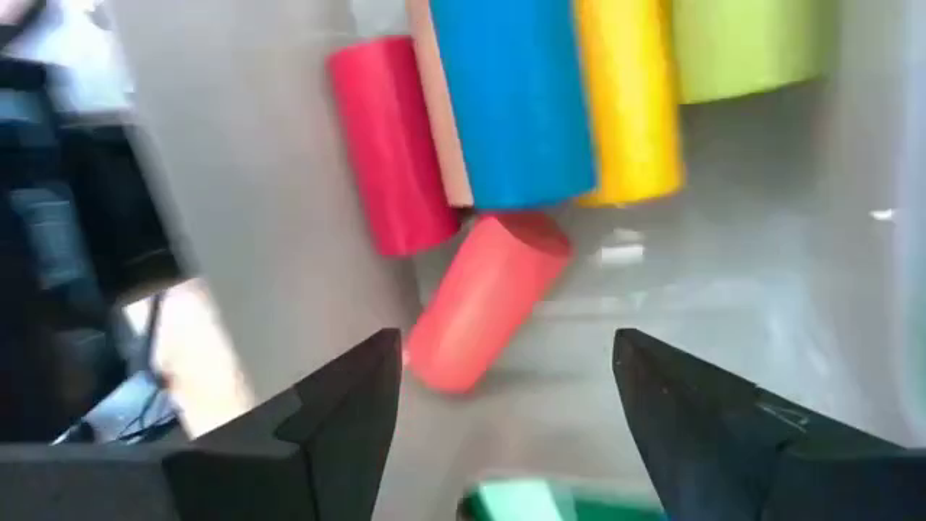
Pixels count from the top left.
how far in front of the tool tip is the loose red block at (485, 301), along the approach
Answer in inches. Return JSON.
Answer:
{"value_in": 1}
